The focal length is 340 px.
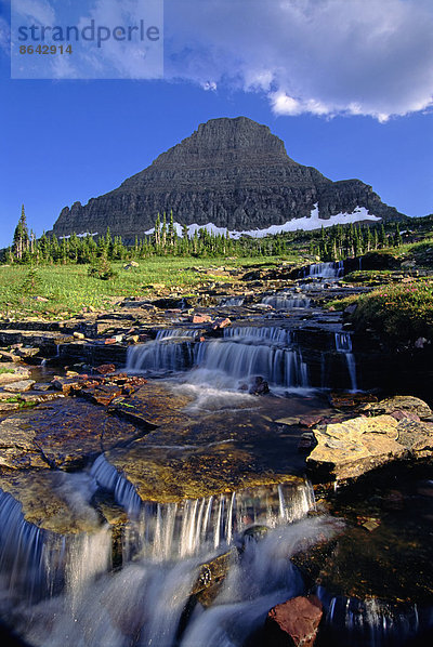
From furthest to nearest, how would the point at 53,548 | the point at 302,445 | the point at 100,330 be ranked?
1. the point at 100,330
2. the point at 302,445
3. the point at 53,548

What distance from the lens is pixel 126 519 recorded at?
15.9 ft

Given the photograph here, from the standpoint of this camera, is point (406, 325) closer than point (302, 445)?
No

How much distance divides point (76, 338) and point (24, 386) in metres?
6.29

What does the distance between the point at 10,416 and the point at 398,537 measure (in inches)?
346

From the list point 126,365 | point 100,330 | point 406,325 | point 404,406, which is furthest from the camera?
point 100,330

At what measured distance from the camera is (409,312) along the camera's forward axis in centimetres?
1081

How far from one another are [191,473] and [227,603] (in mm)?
1849

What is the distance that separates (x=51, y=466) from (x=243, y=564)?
3.87 meters

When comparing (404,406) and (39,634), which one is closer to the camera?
(39,634)

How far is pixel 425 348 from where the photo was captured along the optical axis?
971 centimetres

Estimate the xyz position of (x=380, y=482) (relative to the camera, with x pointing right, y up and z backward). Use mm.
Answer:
(2787, -2695, -5750)

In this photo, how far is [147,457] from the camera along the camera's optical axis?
626 cm

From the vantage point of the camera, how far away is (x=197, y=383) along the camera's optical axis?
11689 millimetres

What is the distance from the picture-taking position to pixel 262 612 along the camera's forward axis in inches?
159

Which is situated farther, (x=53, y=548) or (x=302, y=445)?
(x=302, y=445)

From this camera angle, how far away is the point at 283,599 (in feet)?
13.6

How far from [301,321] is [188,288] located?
908 inches

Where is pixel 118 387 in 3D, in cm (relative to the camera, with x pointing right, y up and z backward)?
(-305, -200, -1054)

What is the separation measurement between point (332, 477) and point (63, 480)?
455cm

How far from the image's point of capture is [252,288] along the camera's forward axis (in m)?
37.6

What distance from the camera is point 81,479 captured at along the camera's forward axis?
5910mm

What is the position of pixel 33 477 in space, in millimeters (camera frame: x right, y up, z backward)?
(-3188, -2679, -5884)
